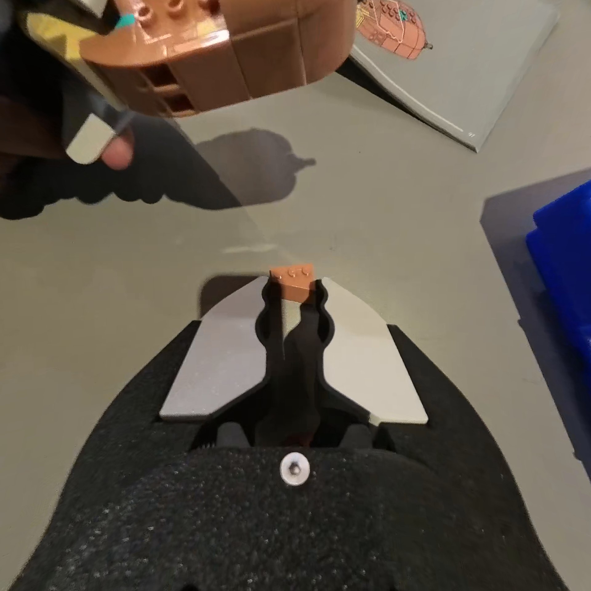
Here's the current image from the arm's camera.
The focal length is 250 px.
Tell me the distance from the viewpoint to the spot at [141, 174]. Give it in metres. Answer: Roughly 0.157 metres.
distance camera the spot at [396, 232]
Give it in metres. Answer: Roughly 0.156 metres.
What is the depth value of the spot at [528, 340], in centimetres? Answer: Roughly 14.8 centimetres.
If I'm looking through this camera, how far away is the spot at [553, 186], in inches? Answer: Roughly 6.4 inches.
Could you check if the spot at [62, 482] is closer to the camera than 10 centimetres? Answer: No.
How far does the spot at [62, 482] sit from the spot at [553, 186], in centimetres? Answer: Roughly 34.0 centimetres.
